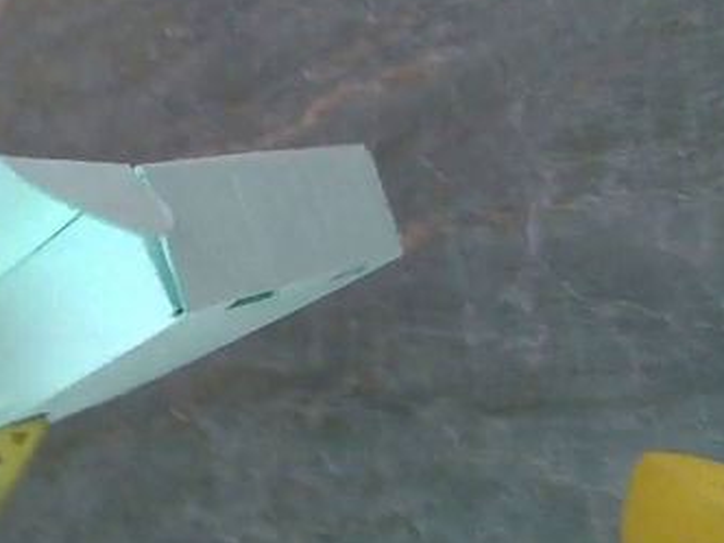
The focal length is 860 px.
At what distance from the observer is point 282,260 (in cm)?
24.6

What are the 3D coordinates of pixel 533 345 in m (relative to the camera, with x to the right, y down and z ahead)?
(0.068, 0.029, 0.360)

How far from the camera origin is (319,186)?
27.1 cm

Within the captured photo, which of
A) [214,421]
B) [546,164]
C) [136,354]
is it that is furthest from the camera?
[214,421]

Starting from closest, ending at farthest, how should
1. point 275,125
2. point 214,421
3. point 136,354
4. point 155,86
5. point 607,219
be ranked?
point 136,354 → point 607,219 → point 214,421 → point 275,125 → point 155,86

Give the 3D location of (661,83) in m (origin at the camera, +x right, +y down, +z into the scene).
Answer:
(0.129, -0.082, 0.376)

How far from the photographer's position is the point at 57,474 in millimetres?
472

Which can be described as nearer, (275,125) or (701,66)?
(701,66)

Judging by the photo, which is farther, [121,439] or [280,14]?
[280,14]

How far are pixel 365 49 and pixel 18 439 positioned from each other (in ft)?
0.96

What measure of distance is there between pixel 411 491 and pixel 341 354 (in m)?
0.07

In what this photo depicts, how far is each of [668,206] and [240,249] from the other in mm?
197

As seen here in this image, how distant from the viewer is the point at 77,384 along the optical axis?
251mm

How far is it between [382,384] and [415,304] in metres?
0.04

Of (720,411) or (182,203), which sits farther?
(720,411)

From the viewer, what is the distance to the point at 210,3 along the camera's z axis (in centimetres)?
58.1

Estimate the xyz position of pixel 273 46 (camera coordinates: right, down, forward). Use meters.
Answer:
(-0.056, -0.141, 0.524)

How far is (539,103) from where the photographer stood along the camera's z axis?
1.329 feet

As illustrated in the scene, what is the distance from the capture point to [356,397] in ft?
1.29

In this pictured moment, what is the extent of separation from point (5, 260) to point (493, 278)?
215 millimetres

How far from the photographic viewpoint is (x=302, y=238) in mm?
257

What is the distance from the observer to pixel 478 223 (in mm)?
396

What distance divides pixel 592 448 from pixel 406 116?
19.3cm
